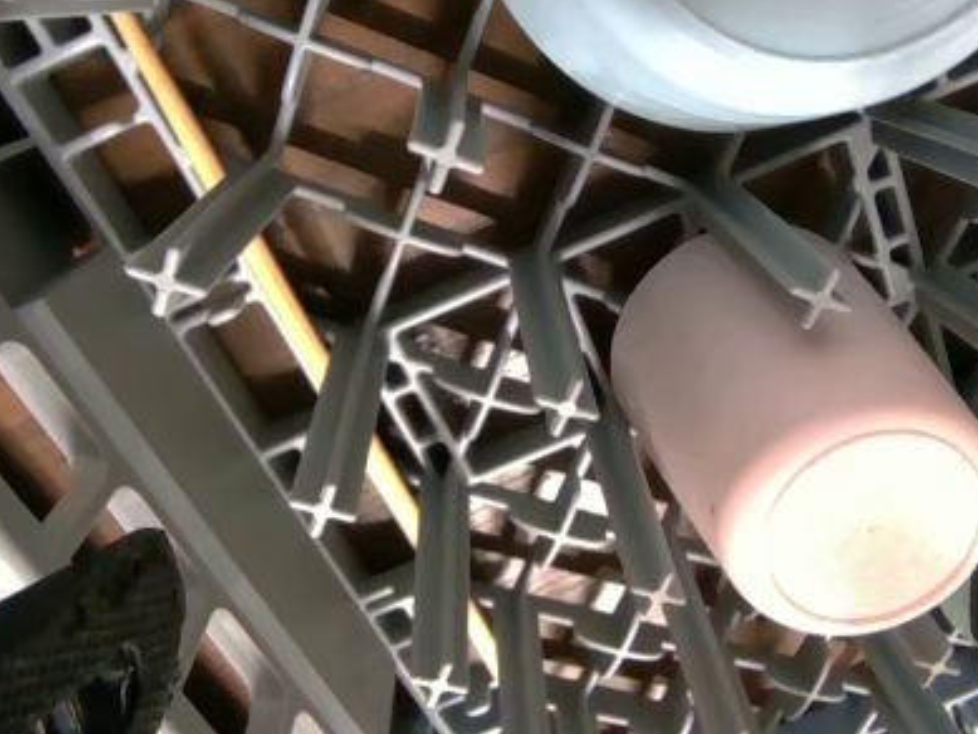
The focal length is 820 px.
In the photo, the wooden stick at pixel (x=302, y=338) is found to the left of the gripper.
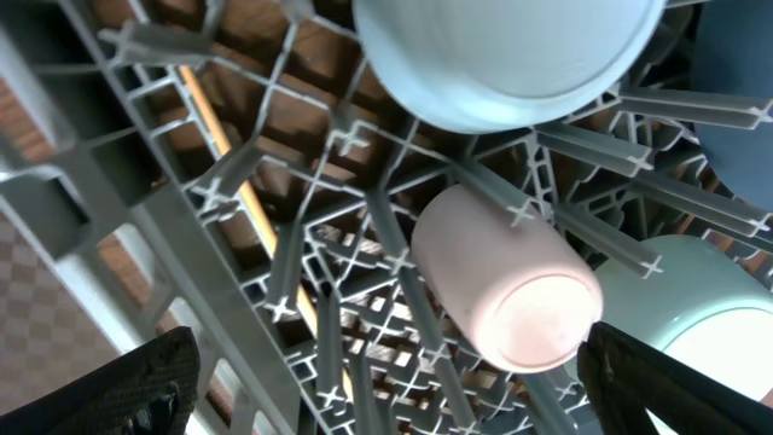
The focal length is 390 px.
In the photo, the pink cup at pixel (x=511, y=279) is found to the right of the gripper.
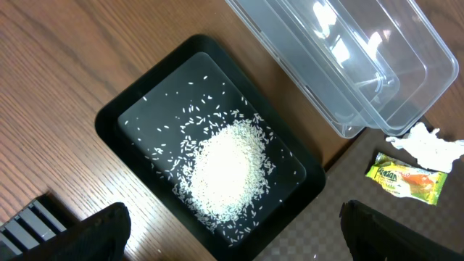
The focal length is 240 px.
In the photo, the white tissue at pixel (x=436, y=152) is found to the right of the gripper.
